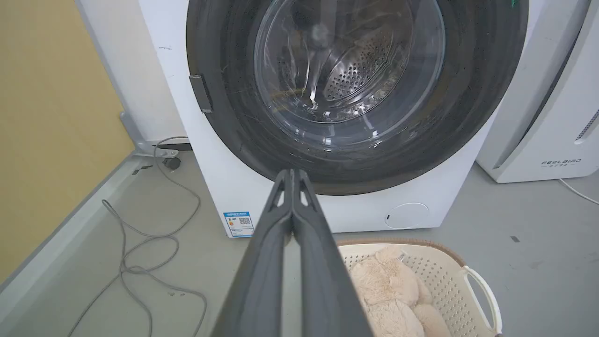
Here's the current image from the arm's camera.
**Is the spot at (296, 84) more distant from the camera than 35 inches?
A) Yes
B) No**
B

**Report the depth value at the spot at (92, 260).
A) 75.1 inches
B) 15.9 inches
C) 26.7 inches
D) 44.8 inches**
C

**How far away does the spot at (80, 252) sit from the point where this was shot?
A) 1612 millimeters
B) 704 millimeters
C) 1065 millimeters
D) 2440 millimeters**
B

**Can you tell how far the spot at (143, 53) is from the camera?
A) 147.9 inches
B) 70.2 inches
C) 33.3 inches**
C

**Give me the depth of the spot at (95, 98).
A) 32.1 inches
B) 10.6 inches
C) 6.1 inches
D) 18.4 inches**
A

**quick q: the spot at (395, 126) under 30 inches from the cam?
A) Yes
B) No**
A

